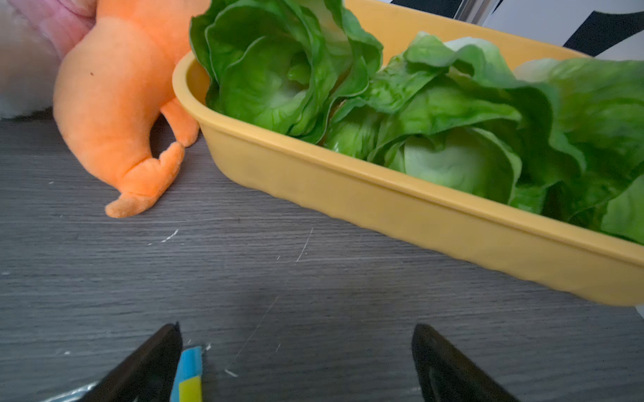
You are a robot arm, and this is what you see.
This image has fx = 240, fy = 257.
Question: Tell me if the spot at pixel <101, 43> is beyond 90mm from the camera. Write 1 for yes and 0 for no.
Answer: 1

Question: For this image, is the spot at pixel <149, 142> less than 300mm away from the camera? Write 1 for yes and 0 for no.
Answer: 1

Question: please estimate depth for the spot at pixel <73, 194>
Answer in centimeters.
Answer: approximately 15.8cm

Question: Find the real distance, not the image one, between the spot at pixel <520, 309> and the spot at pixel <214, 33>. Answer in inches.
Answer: approximately 10.1in

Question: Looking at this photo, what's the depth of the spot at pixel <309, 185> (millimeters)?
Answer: approximately 145mm

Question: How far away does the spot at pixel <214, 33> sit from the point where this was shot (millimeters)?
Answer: approximately 134mm

